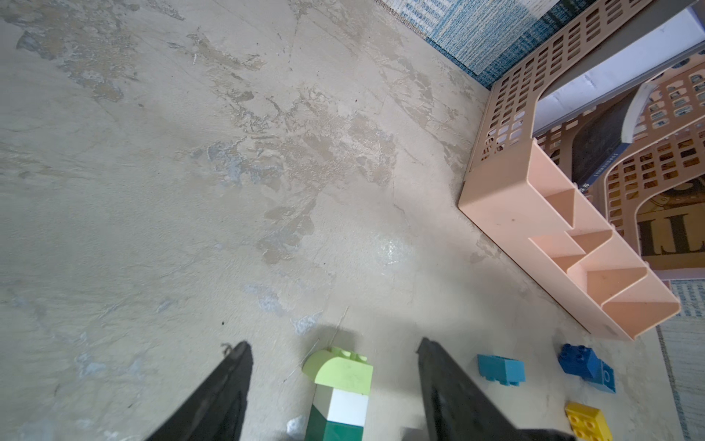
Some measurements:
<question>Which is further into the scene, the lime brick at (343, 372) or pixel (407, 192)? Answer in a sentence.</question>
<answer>When the lime brick at (343, 372) and pixel (407, 192) are compared by camera distance, the farther is pixel (407, 192).</answer>
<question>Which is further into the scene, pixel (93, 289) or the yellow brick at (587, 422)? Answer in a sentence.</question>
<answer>When pixel (93, 289) and the yellow brick at (587, 422) are compared by camera distance, the farther is the yellow brick at (587, 422).</answer>
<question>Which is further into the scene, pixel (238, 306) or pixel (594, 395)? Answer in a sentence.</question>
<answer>When pixel (238, 306) and pixel (594, 395) are compared by camera distance, the farther is pixel (594, 395).</answer>
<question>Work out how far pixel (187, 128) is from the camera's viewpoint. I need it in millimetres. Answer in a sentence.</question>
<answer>Relative to the camera, pixel (187, 128) sits at a depth of 213 mm.</answer>
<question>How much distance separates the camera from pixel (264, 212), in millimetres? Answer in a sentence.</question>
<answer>Pixel (264, 212) lies at roughly 222 mm from the camera.</answer>
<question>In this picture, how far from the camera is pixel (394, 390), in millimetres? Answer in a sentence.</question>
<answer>Pixel (394, 390) is at a depth of 227 mm.</answer>
